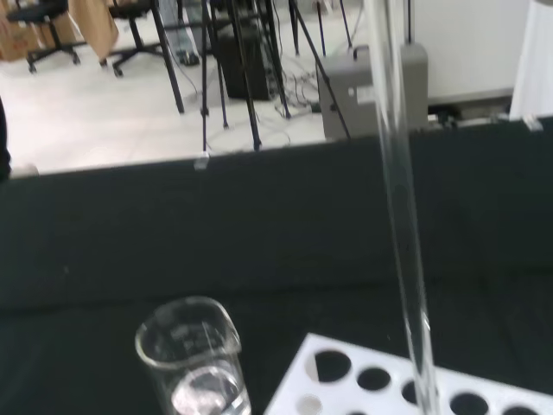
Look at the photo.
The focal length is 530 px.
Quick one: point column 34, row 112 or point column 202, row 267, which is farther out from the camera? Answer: Point column 34, row 112.
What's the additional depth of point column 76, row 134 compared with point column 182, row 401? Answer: 279.4 centimetres.
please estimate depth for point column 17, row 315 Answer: 58.6 centimetres.
